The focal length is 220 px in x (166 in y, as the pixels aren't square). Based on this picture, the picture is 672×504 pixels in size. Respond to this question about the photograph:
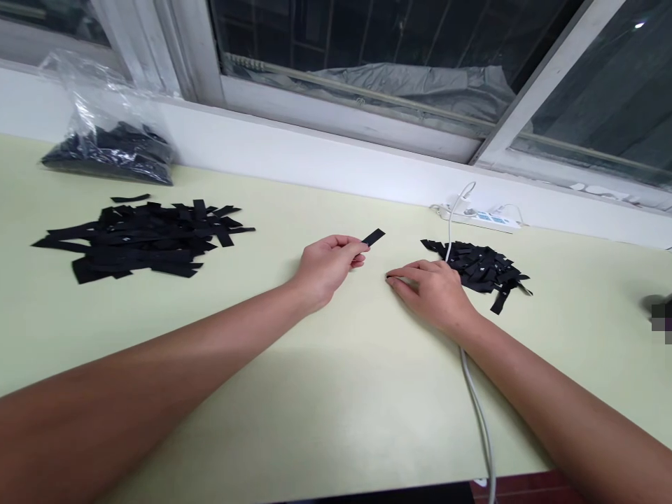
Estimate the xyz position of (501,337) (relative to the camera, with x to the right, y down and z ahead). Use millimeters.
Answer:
(180, 125, 220)

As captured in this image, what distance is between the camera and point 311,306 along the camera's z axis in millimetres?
250

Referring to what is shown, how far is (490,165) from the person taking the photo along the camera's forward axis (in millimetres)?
536

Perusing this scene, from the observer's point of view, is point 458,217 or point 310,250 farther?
point 458,217

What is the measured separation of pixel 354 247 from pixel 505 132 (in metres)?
0.579

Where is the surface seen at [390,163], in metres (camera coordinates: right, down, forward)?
(0.128, -0.280, 0.517)

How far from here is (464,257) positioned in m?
0.364

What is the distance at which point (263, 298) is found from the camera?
0.235 m

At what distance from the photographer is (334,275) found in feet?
0.830

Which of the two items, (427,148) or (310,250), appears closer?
(310,250)

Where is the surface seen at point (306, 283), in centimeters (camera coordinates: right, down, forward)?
(-3.0, 4.4, 24.5)

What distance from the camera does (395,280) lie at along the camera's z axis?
32.3cm

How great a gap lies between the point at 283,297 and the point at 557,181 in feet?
2.741

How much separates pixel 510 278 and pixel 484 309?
0.113 metres

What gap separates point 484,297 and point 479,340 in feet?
0.483

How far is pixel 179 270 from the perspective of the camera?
316 millimetres

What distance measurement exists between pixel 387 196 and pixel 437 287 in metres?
0.379

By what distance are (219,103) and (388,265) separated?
1.997ft

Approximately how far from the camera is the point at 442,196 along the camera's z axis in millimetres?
570

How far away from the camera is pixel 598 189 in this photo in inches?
21.96
